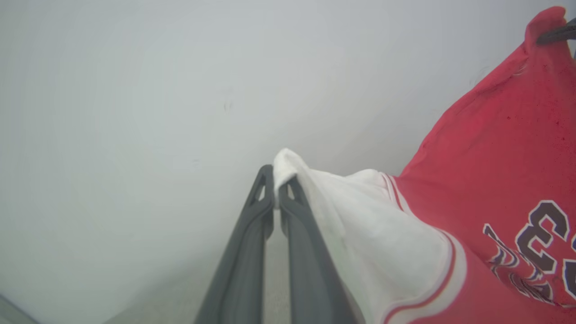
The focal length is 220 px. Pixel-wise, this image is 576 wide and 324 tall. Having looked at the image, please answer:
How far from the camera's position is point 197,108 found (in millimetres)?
456

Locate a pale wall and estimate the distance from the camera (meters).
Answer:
(134, 89), 0.417 meters

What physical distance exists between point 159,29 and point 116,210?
38.2cm

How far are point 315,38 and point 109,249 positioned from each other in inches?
24.51

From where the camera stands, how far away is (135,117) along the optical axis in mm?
434

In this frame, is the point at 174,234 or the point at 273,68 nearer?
the point at 273,68

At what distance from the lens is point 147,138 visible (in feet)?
1.49

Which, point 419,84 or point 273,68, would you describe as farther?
point 419,84

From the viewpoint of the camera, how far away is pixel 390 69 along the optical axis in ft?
1.72

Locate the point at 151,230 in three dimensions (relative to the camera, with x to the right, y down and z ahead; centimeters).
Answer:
(-33.1, 18.3, 51.7)

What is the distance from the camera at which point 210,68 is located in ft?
1.43

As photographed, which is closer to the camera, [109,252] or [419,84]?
[109,252]

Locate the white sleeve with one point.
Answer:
(360,215)

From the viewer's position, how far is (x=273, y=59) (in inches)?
18.02

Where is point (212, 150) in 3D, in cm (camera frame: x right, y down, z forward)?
(-17.4, -0.7, 49.5)

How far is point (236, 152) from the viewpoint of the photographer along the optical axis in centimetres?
50.9

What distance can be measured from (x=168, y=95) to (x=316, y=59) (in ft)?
1.04

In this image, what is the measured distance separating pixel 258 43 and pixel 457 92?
54.4cm

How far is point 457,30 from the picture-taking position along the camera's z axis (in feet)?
1.73
